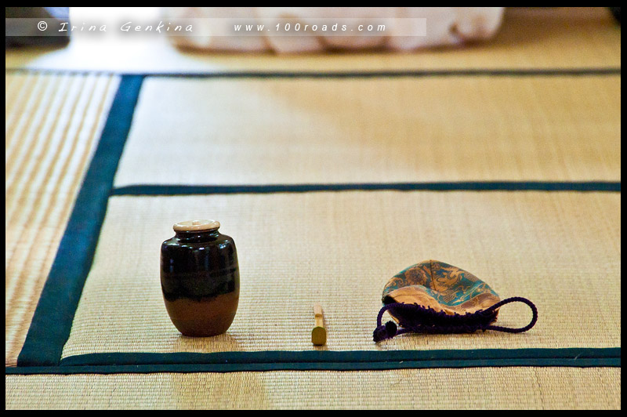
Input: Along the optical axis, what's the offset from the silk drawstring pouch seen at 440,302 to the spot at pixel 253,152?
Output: 12.1 inches behind.
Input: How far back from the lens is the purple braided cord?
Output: Roughly 28.2 inches from the viewpoint.
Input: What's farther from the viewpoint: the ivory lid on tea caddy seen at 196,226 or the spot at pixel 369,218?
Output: Farther: the spot at pixel 369,218
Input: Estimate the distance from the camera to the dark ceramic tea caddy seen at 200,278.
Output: It's about 26.4 inches away.
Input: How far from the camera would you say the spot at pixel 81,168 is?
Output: Somewhere near 40.1 inches.
